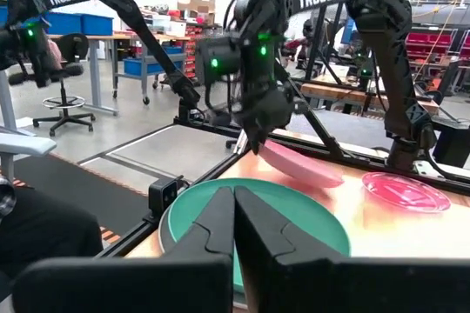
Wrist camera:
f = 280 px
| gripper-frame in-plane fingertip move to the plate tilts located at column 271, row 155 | 12 cm right / 13 cm down. |
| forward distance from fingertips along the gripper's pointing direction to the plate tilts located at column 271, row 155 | 41 cm. |
